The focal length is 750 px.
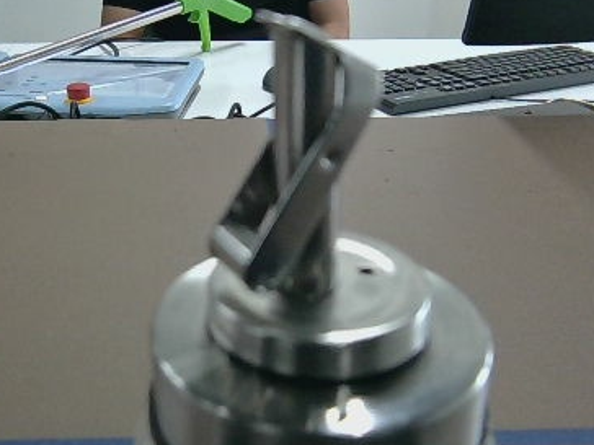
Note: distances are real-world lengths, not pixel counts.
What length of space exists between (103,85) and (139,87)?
49 millimetres

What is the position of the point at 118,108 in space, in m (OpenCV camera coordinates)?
(-0.217, -0.139, 0.898)

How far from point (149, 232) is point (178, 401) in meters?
0.373

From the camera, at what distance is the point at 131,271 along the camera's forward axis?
439 mm

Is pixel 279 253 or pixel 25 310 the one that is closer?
pixel 279 253

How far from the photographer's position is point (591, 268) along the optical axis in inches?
18.58

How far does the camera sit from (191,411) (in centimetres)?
11.4

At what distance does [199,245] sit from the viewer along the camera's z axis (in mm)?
469

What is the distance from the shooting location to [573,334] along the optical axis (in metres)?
0.410

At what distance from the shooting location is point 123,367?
36.0 cm

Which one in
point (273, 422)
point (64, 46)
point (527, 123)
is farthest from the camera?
point (64, 46)

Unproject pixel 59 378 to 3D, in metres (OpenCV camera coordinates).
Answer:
(-0.112, 0.074, 0.349)

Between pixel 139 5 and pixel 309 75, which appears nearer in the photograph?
pixel 309 75

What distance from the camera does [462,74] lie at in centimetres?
111.6

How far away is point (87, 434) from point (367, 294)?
235 millimetres

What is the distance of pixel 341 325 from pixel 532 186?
0.489 m

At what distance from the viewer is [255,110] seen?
3.269 ft

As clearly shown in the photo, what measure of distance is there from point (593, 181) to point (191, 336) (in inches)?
20.56

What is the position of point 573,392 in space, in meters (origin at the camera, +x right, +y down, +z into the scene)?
(0.127, 0.078, 0.368)

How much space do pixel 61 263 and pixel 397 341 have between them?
0.359 meters

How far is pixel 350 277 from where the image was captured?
12.7 cm

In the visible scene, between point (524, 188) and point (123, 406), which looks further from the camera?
point (524, 188)

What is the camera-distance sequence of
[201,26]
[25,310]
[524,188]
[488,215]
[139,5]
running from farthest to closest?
[139,5] > [201,26] > [524,188] > [488,215] > [25,310]
